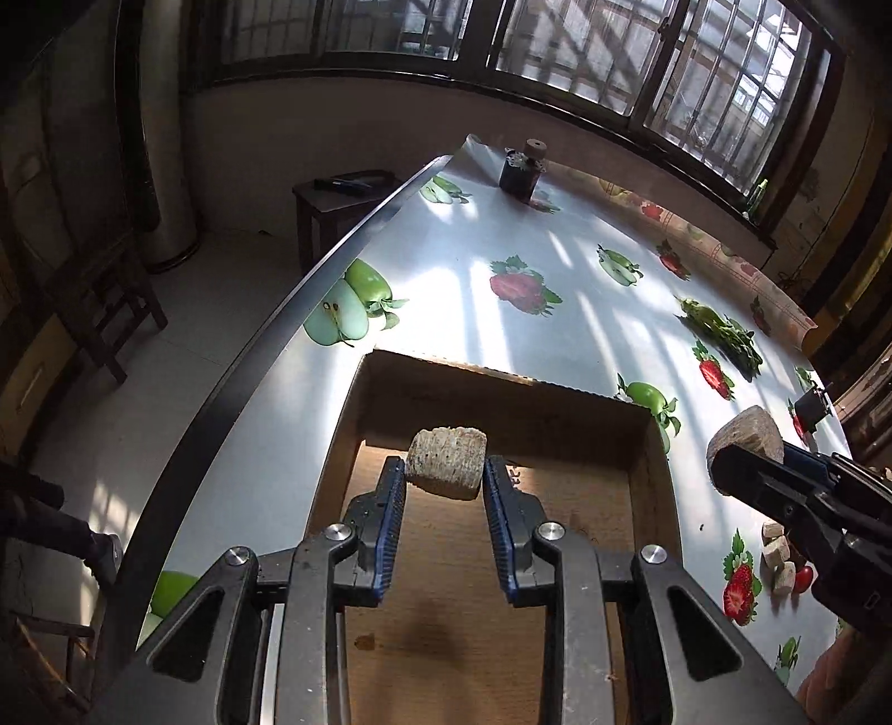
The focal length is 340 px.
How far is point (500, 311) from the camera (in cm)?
29.9
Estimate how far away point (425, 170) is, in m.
0.46
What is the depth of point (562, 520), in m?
0.19
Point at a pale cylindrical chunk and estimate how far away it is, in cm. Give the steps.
Location: (444, 459)
Edges: (406, 454), (482, 466)
Size in pixels = √((482 − 406)² + (466 − 454)²) = 77 px
Actual size ≈ 2.6 cm
Distance = focal length × actual size ÷ size in pixels = 340 × 2.6 ÷ 77 = 11.5 cm
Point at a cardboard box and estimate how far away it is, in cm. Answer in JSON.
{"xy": [444, 653], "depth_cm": 13.3}
